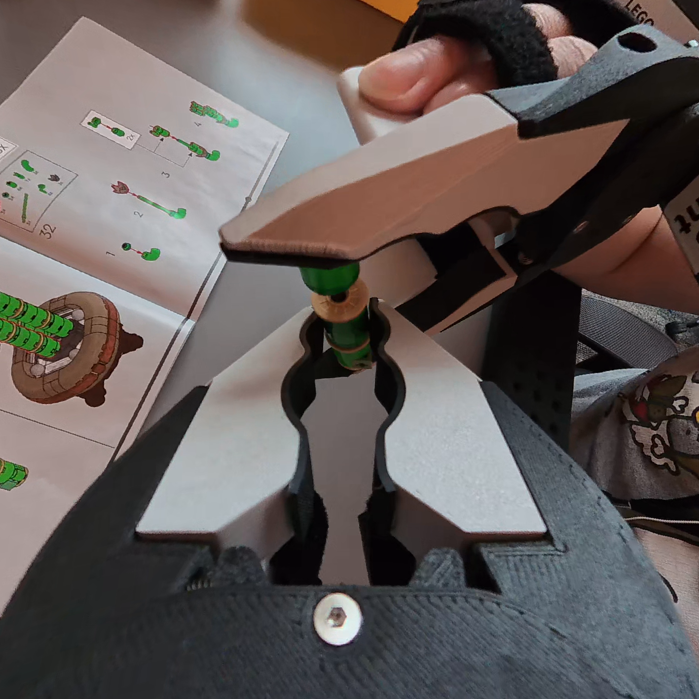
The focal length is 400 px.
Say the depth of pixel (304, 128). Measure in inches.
14.1 in

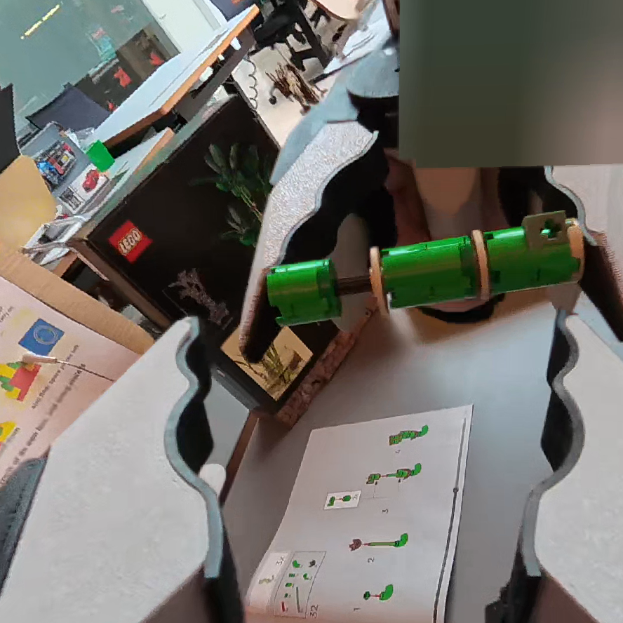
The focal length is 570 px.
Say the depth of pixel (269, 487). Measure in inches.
21.4 in

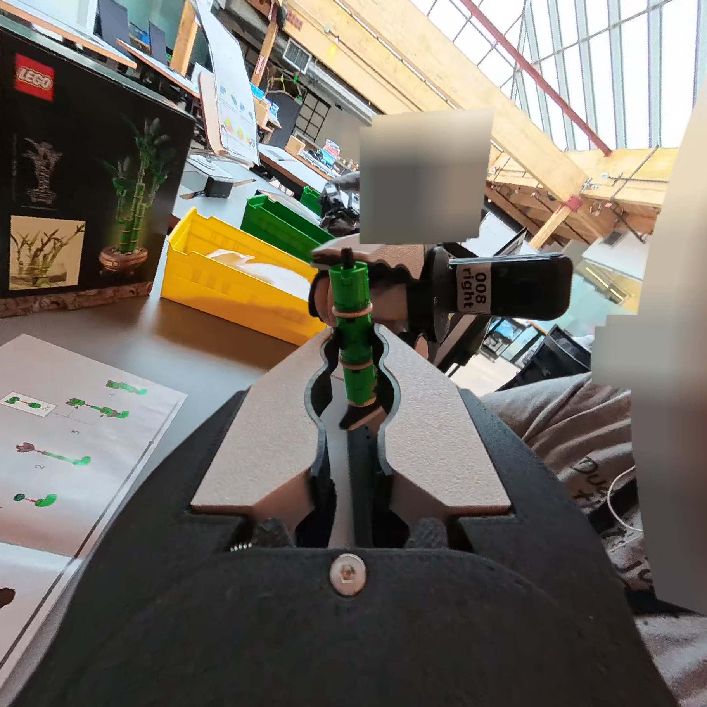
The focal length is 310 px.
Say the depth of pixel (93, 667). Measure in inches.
1.6 in

